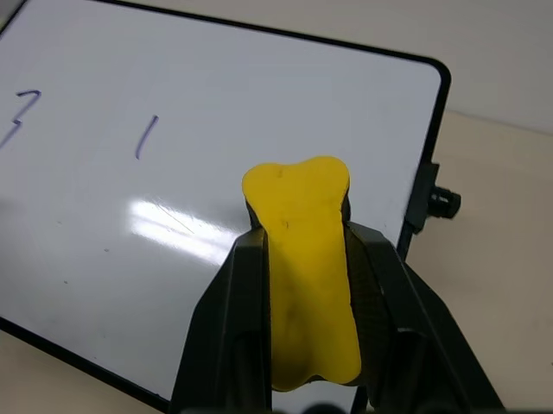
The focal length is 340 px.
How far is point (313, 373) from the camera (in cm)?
8.4
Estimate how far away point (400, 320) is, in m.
0.062
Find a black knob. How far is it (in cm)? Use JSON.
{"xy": [442, 204], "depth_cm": 15.2}
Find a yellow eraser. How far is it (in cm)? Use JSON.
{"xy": [298, 260], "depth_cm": 9.3}
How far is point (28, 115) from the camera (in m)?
0.191
